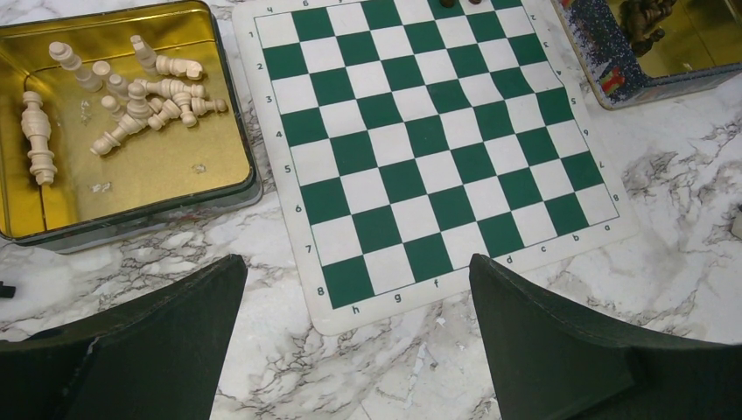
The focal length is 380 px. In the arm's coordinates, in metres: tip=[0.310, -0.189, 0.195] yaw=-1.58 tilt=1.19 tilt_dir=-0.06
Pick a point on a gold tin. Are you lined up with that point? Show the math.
Gold tin: pixel (178, 174)
Where the gripper would land if lowered vertically: (334, 302)
Error right in the picture ≈ -0.138 m
Error up in the picture ≈ 0.106 m
Picture right, in the arm's axes = (cos(yaw), sin(yaw)) = (cos(-1.58), sin(-1.58)) = (-0.009, -1.000)
Picture up, in the arm's axes = (-sin(yaw), cos(yaw)) = (1.000, -0.009)
Move = error right × picture right + error up × picture up = -0.138 × (-0.009, -1.000) + 0.106 × (1.000, -0.009) = (0.107, 0.137) m
Goal = tip + move = (0.310, -0.189) + (0.107, 0.137) = (0.417, -0.052) m
Distance to move = √(0.107² + 0.137²) = 0.174 m
Lined up (within 0.02 m)? 0.174 ≥ 0.02, so no
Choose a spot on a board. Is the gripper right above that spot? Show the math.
Board: pixel (439, 159)
Where the gripper would land if lowered vertically: (334, 302)
Error right in the picture ≈ 0.096 m
Error up in the picture ≈ 0.135 m
Picture right, in the arm's axes = (cos(yaw), sin(yaw)) = (cos(-1.58), sin(-1.58)) = (-0.009, -1.000)
Picture up, in the arm's axes = (-sin(yaw), cos(yaw)) = (1.000, -0.009)
Move = error right × picture right + error up × picture up = 0.096 × (-0.009, -1.000) + 0.135 × (1.000, -0.009) = (0.134, -0.097) m
Goal = tip + move = (0.310, -0.189) + (0.134, -0.097) = (0.444, -0.286) m
Distance to move = √(0.134² + (-0.097)²) = 0.165 m
Lined up (within 0.02 m)? 0.165 ≥ 0.02, so no
